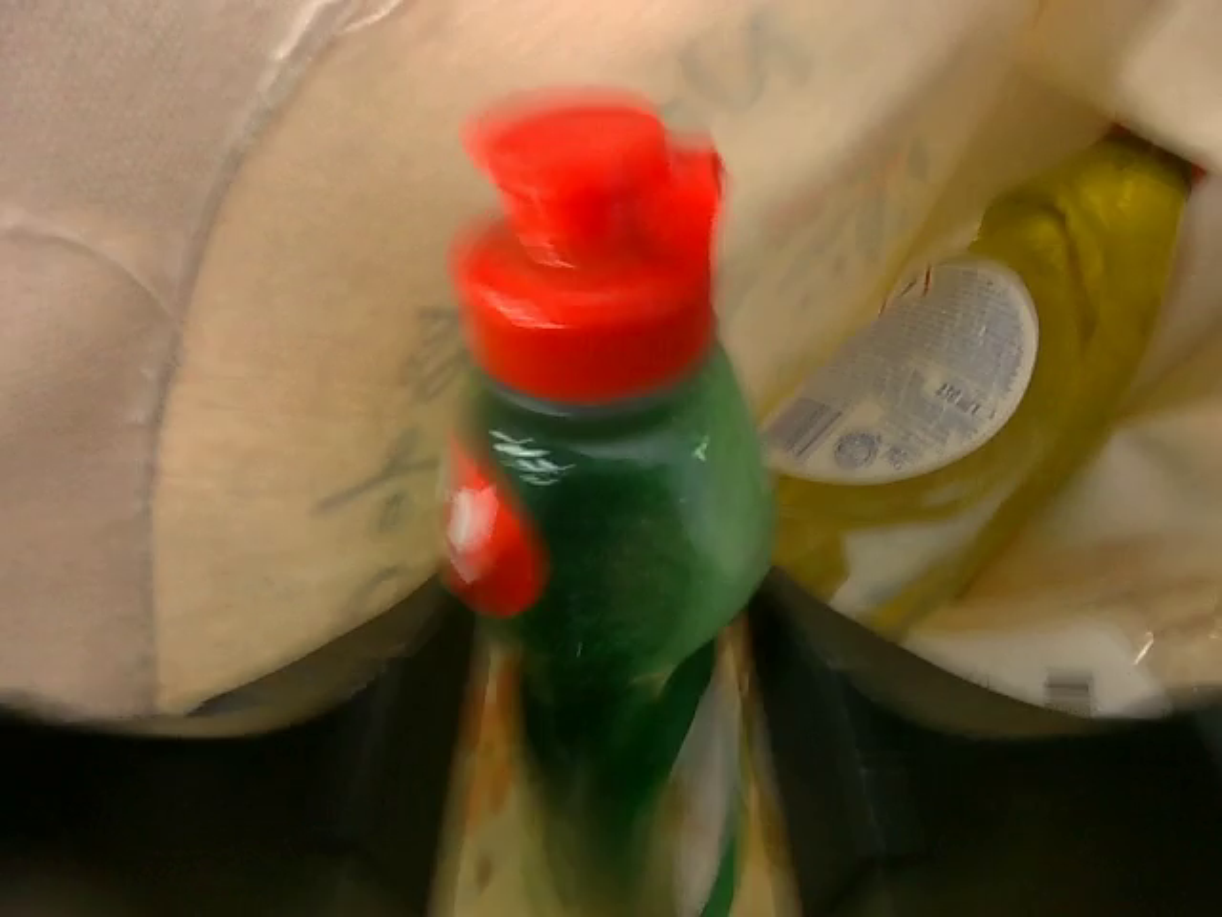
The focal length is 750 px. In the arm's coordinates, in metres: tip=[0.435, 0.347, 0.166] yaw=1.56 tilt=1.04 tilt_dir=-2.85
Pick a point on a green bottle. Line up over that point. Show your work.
Green bottle: at (608, 491)
Where the gripper would land: (609, 564)
Offset right in the image ≈ 0.019 m
Offset up in the image ≈ 0.012 m
Image right, in the arm's axes = (cos(yaw), sin(yaw)) = (cos(1.56), sin(1.56)) = (0.011, 1.000)
Image up, in the arm's axes = (-sin(yaw), cos(yaw)) = (-1.000, 0.011)
Move = offset right · image right + offset up · image up = 0.019 · (0.011, 1.000) + 0.012 · (-1.000, 0.011) = (-0.012, 0.019) m
Goal = tip + move = (0.435, 0.347) + (-0.012, 0.019) = (0.423, 0.366) m
Distance to move = √((-0.012)² + 0.019²) = 0.022 m
Lined up before the move (within 0.02 m)? 0.022 ≥ 0.02, so no
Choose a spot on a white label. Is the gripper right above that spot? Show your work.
White label: at (948, 325)
Where the gripper would land: (609, 564)
Offset right in the image ≈ 0.059 m
Offset up in the image ≈ 0.064 m
Image right, in the arm's axes = (cos(yaw), sin(yaw)) = (cos(1.56), sin(1.56)) = (0.011, 1.000)
Image up, in the arm's axes = (-sin(yaw), cos(yaw)) = (-1.000, 0.011)
Move = offset right · image right + offset up · image up = 0.059 · (0.011, 1.000) + 0.064 · (-1.000, 0.011) = (-0.063, 0.060) m
Goal = tip + move = (0.435, 0.347) + (-0.063, 0.060) = (0.372, 0.407) m
Distance to move = √((-0.063)² + 0.060²) = 0.087 m
Lined up (within 0.02 m)? 0.087 ≥ 0.02, so no
